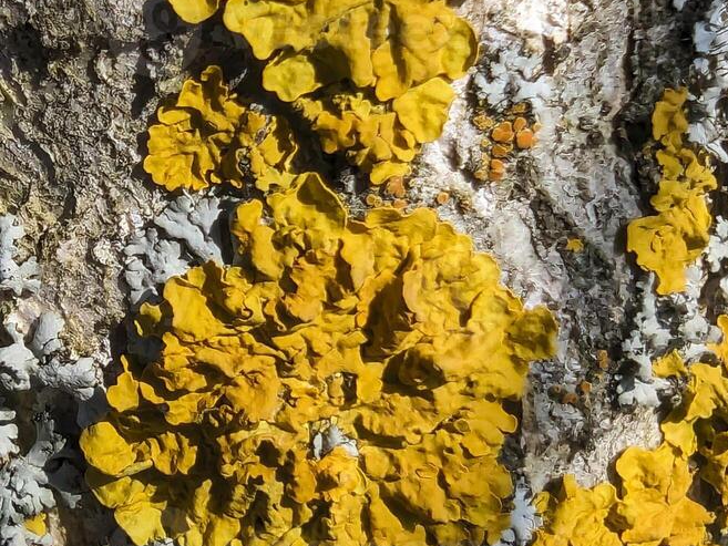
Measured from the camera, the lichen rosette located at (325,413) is 10.7 cm away.
